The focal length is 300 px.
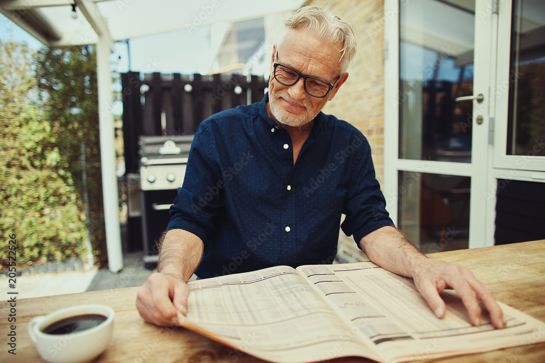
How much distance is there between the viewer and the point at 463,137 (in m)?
2.29

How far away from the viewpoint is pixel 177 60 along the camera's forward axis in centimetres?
743

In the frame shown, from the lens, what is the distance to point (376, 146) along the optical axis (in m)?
3.05

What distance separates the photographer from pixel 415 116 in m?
2.73

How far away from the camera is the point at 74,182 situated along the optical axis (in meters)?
3.25

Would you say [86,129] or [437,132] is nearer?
[437,132]

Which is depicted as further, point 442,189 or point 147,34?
point 147,34

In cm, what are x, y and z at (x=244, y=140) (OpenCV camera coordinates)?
(-12, -18, 133)

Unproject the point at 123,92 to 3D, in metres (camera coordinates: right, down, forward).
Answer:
(-1.86, -1.11, 3.76)

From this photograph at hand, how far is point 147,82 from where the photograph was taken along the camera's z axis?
3773mm

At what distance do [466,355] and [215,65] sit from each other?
33.7 ft

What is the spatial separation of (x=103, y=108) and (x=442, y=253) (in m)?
3.28

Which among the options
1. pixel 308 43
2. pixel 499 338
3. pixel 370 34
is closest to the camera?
pixel 499 338

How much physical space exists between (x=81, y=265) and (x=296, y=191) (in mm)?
3201

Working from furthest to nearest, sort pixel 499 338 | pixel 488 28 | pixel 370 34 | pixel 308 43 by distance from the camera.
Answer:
pixel 370 34, pixel 488 28, pixel 308 43, pixel 499 338

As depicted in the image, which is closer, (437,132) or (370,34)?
(437,132)

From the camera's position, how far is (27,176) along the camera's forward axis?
9.12 feet

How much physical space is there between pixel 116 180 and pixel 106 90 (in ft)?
3.11

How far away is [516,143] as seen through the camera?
5.83ft

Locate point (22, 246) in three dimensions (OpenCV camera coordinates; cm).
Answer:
(-233, 61, 281)

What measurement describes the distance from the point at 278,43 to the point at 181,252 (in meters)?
0.92

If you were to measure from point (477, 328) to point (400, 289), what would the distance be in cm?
19

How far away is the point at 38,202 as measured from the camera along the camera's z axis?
2881 millimetres
